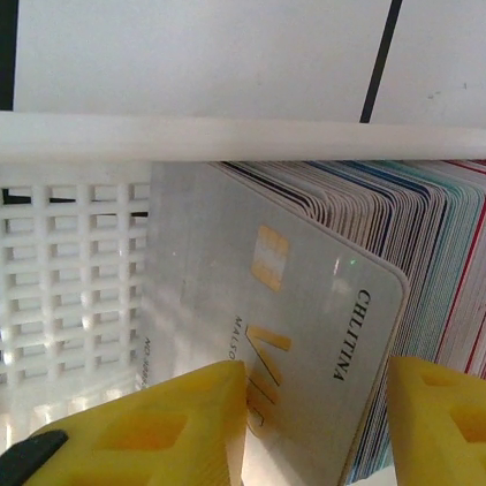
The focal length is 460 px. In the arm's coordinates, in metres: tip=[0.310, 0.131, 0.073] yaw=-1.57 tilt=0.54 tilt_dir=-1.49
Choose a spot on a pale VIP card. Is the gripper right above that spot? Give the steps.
Pale VIP card: pixel (251, 283)
Spot straight below the gripper: (213, 260)
Offset right in the image ≈ -0.010 m (measured in the arm's xy plane; from this camera angle, the point appears right of the landing spot)
Offset up in the image ≈ 0.025 m (measured in the arm's xy plane; from this camera angle, the point appears below the landing spot)
Image right, in the arm's axes = (cos(yaw), sin(yaw)) = (cos(-1.57), sin(-1.57)) = (0.001, -1.000)
Image up, in the arm's axes = (-sin(yaw), cos(yaw)) = (1.000, 0.001)
Move = offset right × image right + offset up × image up = -0.010 × (0.001, -1.000) + 0.025 × (1.000, 0.001) = (0.025, 0.010) m
New position = tip + move = (0.310, 0.131) + (0.025, 0.010) = (0.335, 0.141) m
Distance to move = √(0.025² + 0.010²) = 0.027 m
Lined up (within 0.02 m)? 0.027 ≥ 0.02, so no
